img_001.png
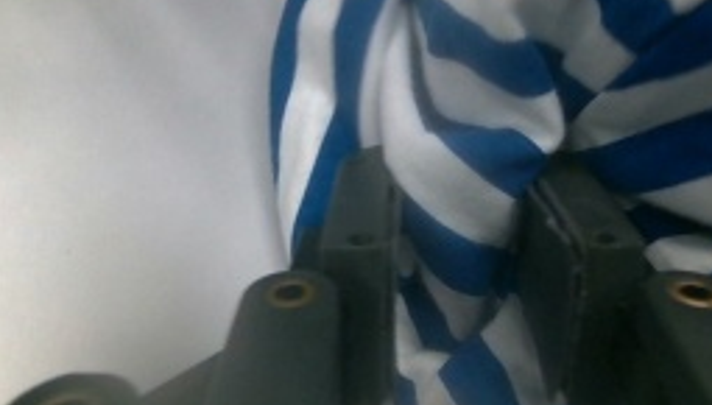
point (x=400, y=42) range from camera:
9.8 cm
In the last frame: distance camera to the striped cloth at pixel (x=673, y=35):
6.4 cm
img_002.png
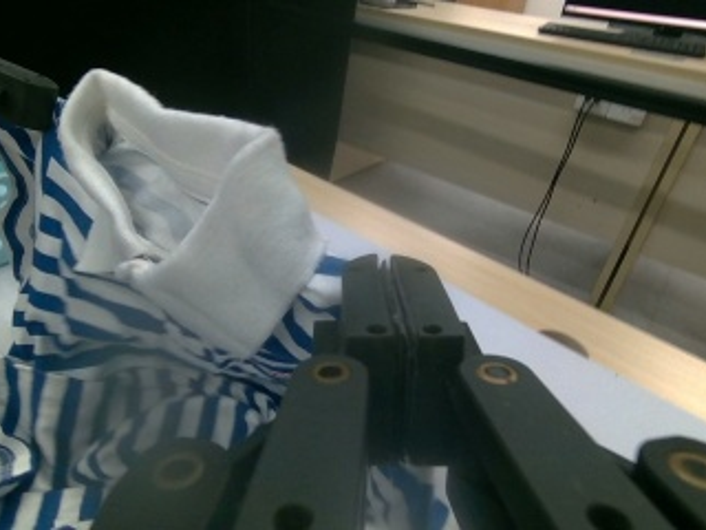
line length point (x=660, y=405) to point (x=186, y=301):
36.0 cm
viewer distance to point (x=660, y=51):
124.6 cm
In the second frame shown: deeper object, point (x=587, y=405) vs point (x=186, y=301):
point (x=587, y=405)
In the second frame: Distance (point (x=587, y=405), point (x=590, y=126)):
114.3 cm
